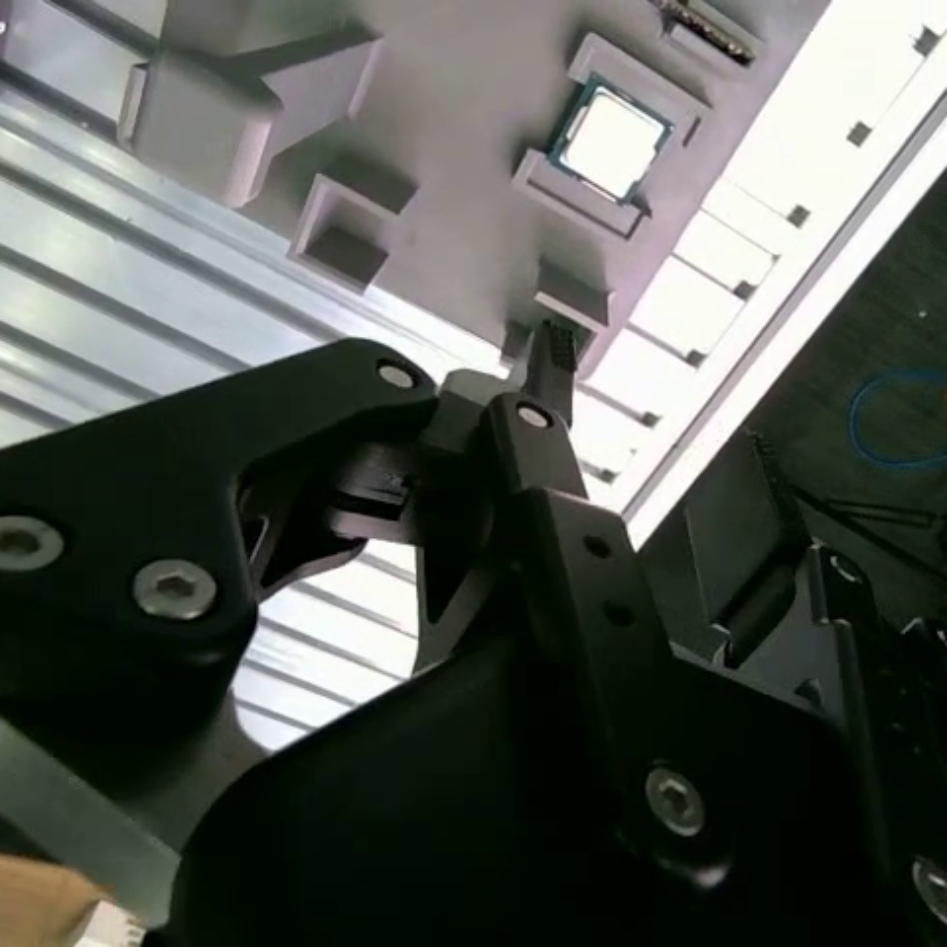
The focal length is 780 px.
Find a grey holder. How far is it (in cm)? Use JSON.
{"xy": [206, 119], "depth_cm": 18.6}
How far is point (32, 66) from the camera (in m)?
0.31
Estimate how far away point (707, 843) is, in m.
0.06
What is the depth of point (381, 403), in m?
0.10
